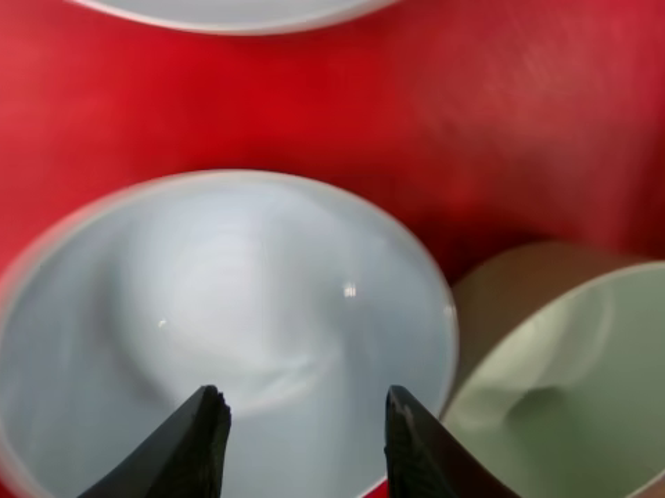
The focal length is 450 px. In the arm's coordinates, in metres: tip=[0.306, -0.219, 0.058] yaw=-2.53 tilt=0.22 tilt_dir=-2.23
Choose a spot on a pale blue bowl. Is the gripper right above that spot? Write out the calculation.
Pale blue bowl: pixel (209, 318)
Going straight down, the gripper lands at: (266, 281)
Gap right in the picture ≈ -0.020 m
Gap up in the picture ≈ -0.013 m
Picture right, in the arm's axes = (cos(yaw), sin(yaw)) = (cos(-2.53), sin(-2.53)) = (-0.819, -0.574)
Picture up, in the arm's axes = (-sin(yaw), cos(yaw)) = (0.574, -0.819)
Move = gap right × picture right + gap up × picture up = -0.020 × (-0.819, -0.574) + (-0.013) × (0.574, -0.819) = (0.009, 0.022) m
New position = tip + move = (0.306, -0.219) + (0.009, 0.022) = (0.315, -0.197) m
Length of the move = √(0.009² + 0.022²) = 0.024 m
Lined up (within 0.02 m)? 0.024 ≥ 0.02, so no
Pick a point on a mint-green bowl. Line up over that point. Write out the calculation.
Mint-green bowl: pixel (613, 374)
Going straight down, the gripper lands at: (266, 281)
Gap right in the picture ≈ 0.146 m
Gap up in the picture ≈ -0.053 m
Picture right, in the arm's axes = (cos(yaw), sin(yaw)) = (cos(-2.53), sin(-2.53)) = (-0.819, -0.574)
Picture up, in the arm's axes = (-sin(yaw), cos(yaw)) = (0.574, -0.819)
Move = gap right × picture right + gap up × picture up = 0.146 × (-0.819, -0.574) + (-0.053) × (0.574, -0.819) = (-0.150, -0.040) m
New position = tip + move = (0.306, -0.219) + (-0.150, -0.040) = (0.156, -0.259) m
Length of the move = √((-0.150)² + (-0.040)²) = 0.155 m
Lined up to begin with (within 0.02 m)? 0.155 ≥ 0.02, so no
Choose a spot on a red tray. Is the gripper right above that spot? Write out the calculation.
Red tray: pixel (488, 125)
Going straight down, the gripper lands at: (266, 281)
Gap right in the picture ≈ 0.076 m
Gap up in the picture ≈ 0.049 m
Picture right, in the arm's axes = (cos(yaw), sin(yaw)) = (cos(-2.53), sin(-2.53)) = (-0.819, -0.574)
Picture up, in the arm's axes = (-sin(yaw), cos(yaw)) = (0.574, -0.819)
Move = gap right × picture right + gap up × picture up = 0.076 × (-0.819, -0.574) + 0.049 × (0.574, -0.819) = (-0.034, -0.084) m
New position = tip + move = (0.306, -0.219) + (-0.034, -0.084) = (0.272, -0.303) m
Length of the move = √((-0.034)² + (-0.084)²) = 0.091 m
Lined up (within 0.02 m)? 0.091 ≥ 0.02, so no
